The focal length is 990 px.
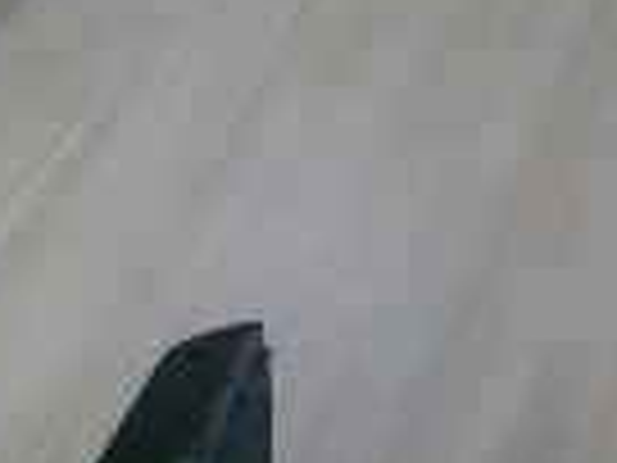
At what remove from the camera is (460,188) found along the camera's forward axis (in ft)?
0.657

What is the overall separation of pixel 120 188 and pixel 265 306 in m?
0.045

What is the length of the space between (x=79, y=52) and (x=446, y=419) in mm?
128

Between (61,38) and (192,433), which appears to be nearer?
(192,433)

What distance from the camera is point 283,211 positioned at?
0.201 meters

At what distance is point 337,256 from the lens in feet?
0.629

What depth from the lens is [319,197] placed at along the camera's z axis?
0.202 meters

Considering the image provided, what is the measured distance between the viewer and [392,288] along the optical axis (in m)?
0.185

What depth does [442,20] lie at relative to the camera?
23.4cm

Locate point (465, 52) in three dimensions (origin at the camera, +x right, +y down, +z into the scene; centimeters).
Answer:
(3.6, -4.0, 22.6)

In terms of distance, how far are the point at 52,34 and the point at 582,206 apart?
13.2 cm

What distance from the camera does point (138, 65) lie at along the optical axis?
0.234 meters

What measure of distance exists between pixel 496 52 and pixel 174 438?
16.5 cm

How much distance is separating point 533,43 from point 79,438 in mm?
132

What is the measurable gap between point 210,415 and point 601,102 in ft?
0.503

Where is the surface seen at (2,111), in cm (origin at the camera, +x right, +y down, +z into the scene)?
(-6.7, -2.6, 22.8)

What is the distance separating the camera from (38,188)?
21.2cm

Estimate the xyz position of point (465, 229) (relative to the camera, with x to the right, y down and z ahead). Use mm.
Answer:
(31, 0, 193)

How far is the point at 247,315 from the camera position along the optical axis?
0.185m
